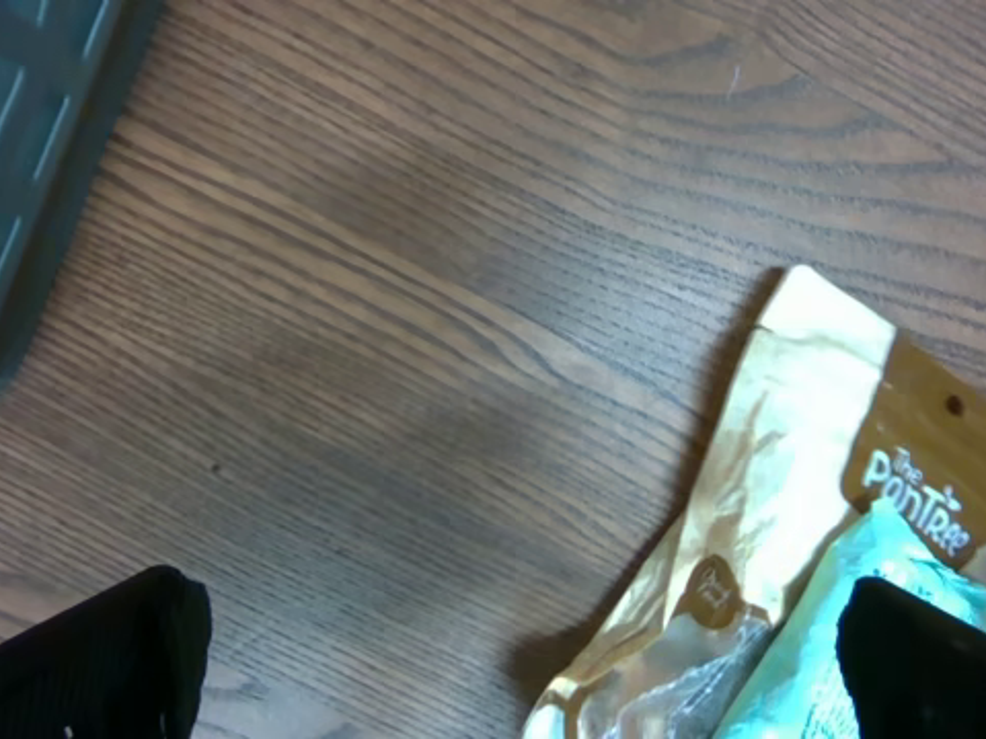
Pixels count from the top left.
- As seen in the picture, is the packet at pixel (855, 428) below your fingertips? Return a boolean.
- False
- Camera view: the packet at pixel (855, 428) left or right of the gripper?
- Right
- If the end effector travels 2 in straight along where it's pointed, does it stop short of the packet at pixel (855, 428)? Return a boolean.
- True
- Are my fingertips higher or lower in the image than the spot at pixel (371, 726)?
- Higher
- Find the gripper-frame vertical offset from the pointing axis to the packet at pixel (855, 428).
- Down: 1.6 in
